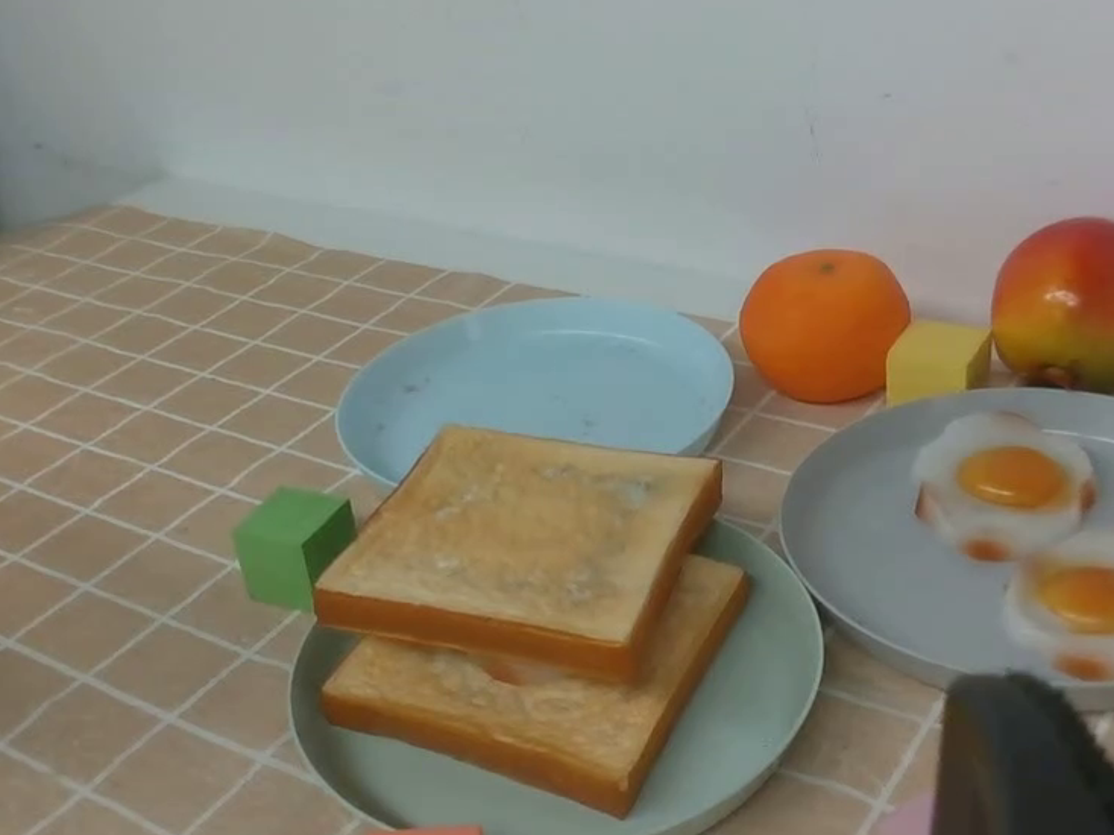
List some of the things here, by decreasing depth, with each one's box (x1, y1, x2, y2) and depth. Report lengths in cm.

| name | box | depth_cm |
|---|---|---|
| light blue plate | [335, 298, 733, 489] | 66.8 |
| orange fruit | [739, 249, 911, 404] | 61.1 |
| yellow block | [886, 320, 991, 405] | 59.7 |
| fried egg | [912, 411, 1096, 562] | 55.2 |
| green block | [234, 487, 355, 612] | 53.8 |
| toast bread slice | [314, 425, 722, 682] | 47.5 |
| toast bread slice | [320, 556, 750, 818] | 44.6 |

